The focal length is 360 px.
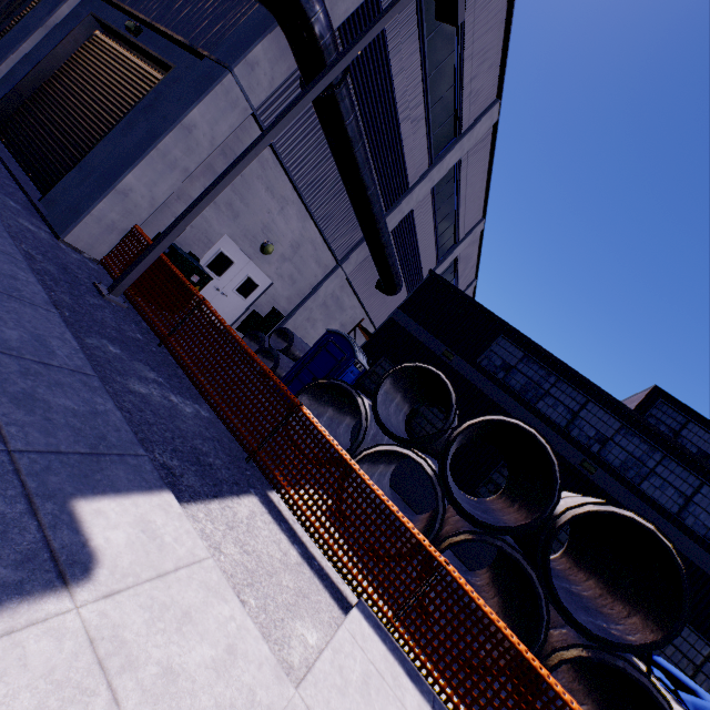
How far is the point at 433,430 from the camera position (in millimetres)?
13781

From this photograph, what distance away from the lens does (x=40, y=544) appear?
218 cm

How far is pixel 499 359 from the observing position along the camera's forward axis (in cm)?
1391

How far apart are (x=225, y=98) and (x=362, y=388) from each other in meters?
10.5

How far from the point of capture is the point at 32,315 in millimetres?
4121

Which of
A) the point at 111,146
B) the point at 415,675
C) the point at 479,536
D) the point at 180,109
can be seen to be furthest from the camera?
the point at 111,146

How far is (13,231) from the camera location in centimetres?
604

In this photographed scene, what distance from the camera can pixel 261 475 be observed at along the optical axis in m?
5.71

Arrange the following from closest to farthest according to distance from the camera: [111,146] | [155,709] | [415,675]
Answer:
[155,709], [415,675], [111,146]

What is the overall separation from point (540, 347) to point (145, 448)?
1331 centimetres

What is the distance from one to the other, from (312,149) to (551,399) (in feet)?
38.6

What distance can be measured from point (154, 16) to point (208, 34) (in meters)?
2.37

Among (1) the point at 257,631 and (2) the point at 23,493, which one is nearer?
(2) the point at 23,493

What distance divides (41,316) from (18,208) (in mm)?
4875

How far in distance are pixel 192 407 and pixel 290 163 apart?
7.85 metres

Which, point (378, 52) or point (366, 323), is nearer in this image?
point (378, 52)

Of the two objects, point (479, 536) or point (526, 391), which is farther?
point (526, 391)

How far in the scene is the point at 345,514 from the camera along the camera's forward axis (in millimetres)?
5066

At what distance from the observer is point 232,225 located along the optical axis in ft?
33.7

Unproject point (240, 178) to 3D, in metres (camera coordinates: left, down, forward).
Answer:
(3.07, -4.72, 9.48)

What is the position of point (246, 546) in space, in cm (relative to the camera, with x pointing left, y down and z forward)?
(121, 213, 396)

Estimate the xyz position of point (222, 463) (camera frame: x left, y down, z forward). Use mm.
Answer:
(1891, 1542, 5062)

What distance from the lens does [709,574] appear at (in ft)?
34.4
